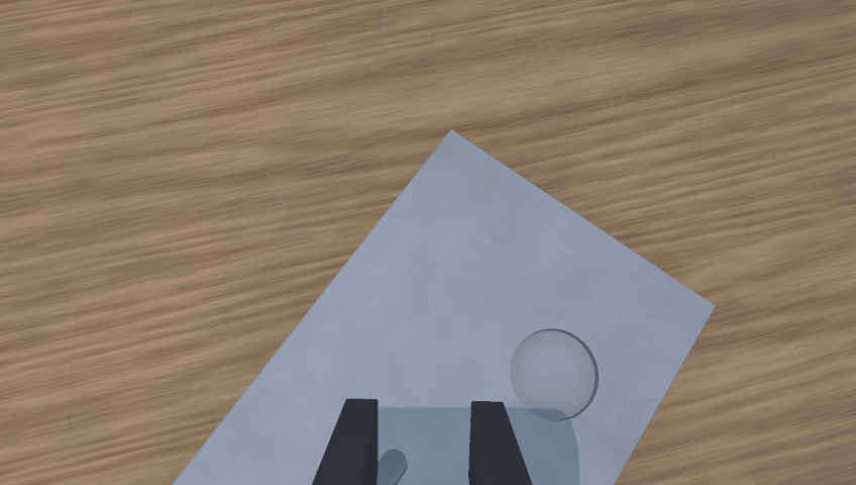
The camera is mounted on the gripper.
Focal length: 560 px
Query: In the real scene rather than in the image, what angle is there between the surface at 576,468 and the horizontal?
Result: 0°
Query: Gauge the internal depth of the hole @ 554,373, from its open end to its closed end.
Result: 0.004 metres
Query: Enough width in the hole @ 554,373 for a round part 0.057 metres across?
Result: No
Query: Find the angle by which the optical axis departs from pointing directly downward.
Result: 16°
